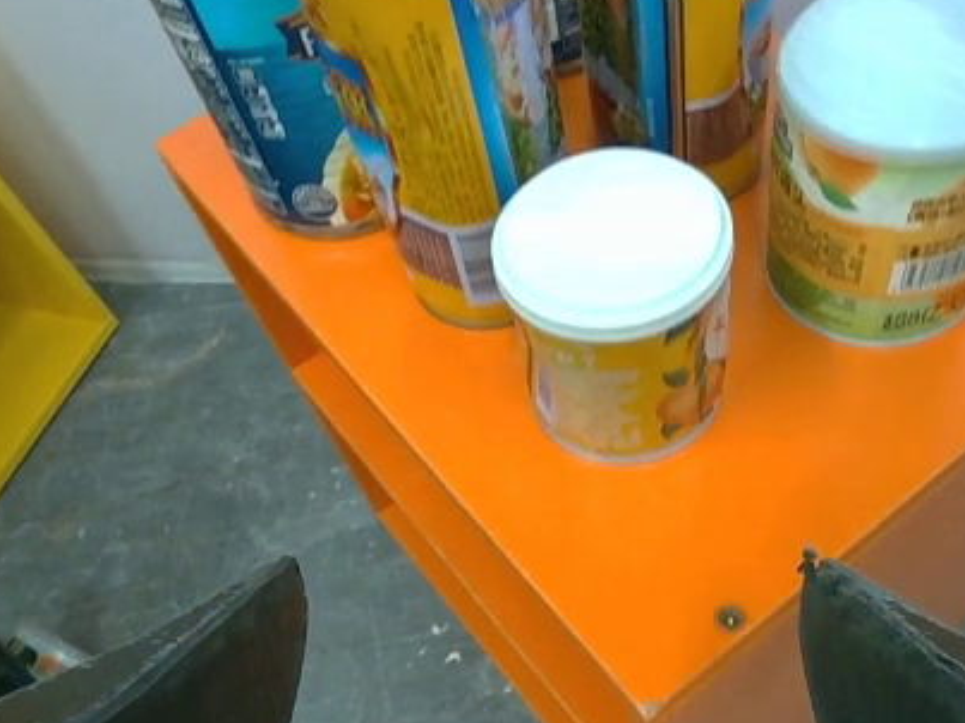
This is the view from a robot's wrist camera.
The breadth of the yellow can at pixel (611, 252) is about 5.9 cm.
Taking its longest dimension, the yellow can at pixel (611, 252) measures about 9.3 cm.
